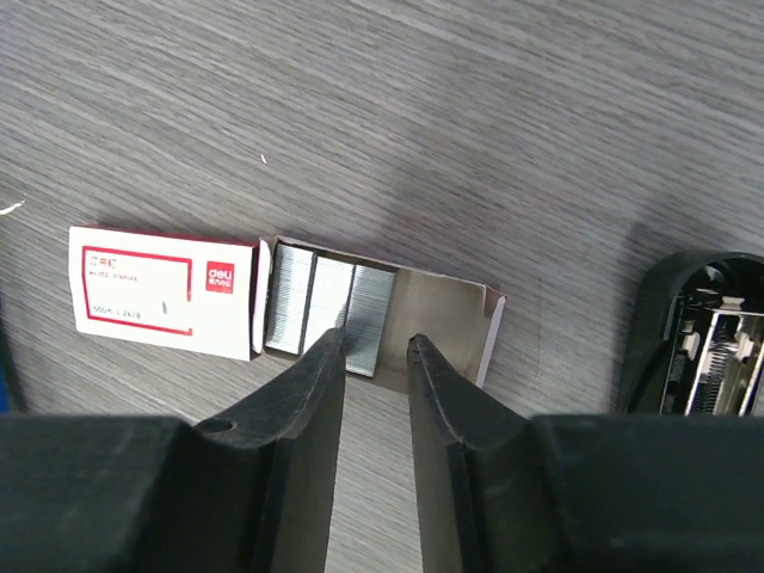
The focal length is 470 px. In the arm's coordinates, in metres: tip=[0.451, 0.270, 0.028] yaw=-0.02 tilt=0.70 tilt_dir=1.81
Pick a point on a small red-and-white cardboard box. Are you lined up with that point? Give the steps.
Small red-and-white cardboard box: pixel (186, 293)
Spot straight below the gripper: (377, 339)
Error right in the image ≈ -0.061 m
Error up in the image ≈ 0.014 m
Image right, in the arm's axes = (cos(yaw), sin(yaw)) = (cos(-0.02), sin(-0.02)) = (1.000, -0.020)
Image up, in the arm's axes = (-sin(yaw), cos(yaw)) = (0.020, 1.000)
Move = error right · image right + error up · image up = -0.061 · (1.000, -0.020) + 0.014 · (0.020, 1.000) = (-0.061, 0.015) m
New position = tip + move = (0.451, 0.270) + (-0.061, 0.015) = (0.390, 0.285) m
Length of the move = √((-0.061)² + 0.015²) = 0.063 m
Lined up (within 0.02 m)? 0.063 ≥ 0.02, so no
